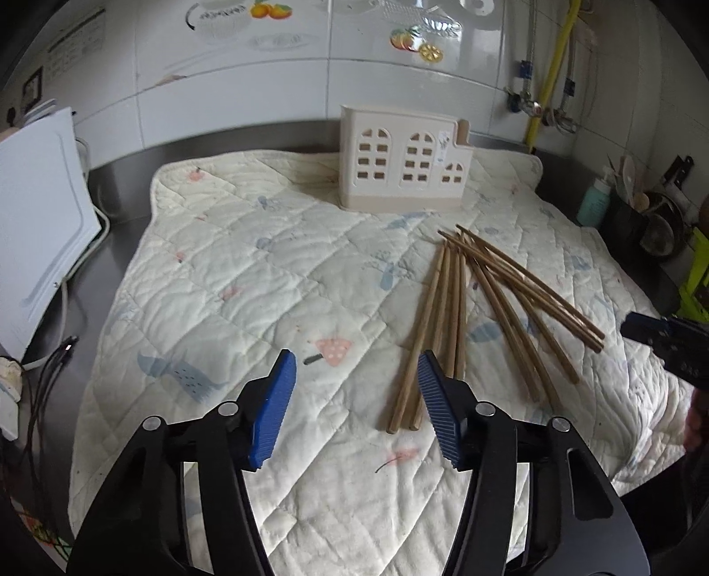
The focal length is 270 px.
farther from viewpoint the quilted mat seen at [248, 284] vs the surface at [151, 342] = the quilted mat seen at [248, 284]
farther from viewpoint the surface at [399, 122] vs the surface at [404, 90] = the surface at [404, 90]
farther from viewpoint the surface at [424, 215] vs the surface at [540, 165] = the surface at [540, 165]
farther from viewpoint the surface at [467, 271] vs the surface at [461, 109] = the surface at [461, 109]
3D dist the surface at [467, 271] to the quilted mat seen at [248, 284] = 22.9 centimeters
